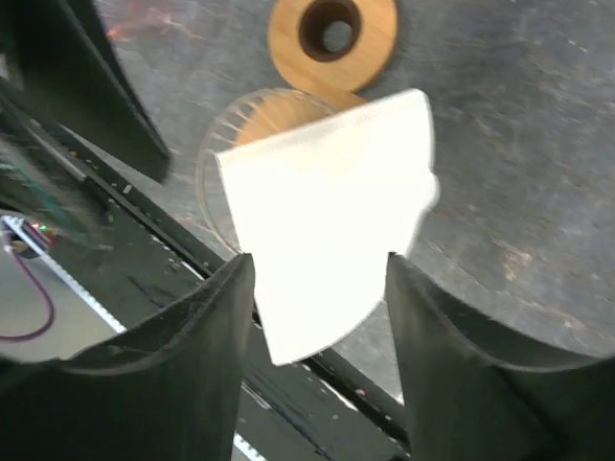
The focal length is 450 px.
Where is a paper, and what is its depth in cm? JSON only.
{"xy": [332, 184], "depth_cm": 22.6}
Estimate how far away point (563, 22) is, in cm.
36.2
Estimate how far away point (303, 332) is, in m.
0.234
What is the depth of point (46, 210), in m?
0.143
